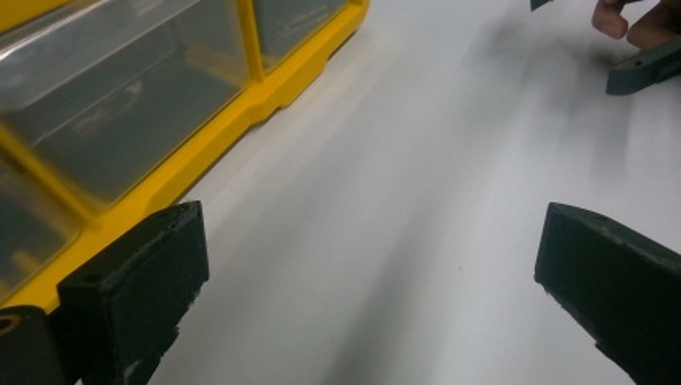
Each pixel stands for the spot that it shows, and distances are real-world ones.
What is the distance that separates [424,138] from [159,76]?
15.7cm

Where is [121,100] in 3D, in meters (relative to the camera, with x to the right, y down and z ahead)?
(-0.092, -0.039, 0.145)

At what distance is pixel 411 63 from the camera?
27.6 centimetres

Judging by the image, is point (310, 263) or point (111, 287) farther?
point (310, 263)

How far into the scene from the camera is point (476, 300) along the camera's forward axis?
6.72 inches

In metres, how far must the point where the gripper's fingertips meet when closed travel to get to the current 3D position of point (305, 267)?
0.075

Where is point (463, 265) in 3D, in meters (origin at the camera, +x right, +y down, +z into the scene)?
(0.064, 0.038, 0.181)

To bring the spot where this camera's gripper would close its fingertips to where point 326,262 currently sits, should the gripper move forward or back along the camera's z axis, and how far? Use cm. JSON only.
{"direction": "forward", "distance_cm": 6.5}

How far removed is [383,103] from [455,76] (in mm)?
68

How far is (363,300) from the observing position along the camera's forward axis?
0.551 feet

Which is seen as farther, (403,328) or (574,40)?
(574,40)

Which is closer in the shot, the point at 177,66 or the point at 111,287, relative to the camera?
the point at 111,287

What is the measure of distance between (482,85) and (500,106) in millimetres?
24

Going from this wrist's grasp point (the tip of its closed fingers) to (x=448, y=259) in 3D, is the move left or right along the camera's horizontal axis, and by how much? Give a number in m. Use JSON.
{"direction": "right", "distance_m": 0.047}

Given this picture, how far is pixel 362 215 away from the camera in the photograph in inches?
7.68

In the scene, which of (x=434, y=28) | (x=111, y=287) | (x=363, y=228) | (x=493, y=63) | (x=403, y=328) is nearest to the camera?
(x=111, y=287)

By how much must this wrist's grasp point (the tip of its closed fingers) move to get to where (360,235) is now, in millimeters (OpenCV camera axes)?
(1, 15, 75)

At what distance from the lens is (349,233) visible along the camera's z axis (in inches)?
7.41

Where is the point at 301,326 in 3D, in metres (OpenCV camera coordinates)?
(-0.018, 0.062, 0.160)

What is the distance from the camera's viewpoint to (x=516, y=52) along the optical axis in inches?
11.55

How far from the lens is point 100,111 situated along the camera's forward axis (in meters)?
0.139

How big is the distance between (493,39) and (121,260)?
330 mm

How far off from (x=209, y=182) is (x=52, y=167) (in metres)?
0.079

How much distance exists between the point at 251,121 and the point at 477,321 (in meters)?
0.168

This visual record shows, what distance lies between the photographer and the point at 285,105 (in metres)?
0.236

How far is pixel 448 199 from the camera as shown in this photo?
204 millimetres

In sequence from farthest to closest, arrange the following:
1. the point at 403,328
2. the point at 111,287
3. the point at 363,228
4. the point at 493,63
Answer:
1. the point at 493,63
2. the point at 363,228
3. the point at 403,328
4. the point at 111,287
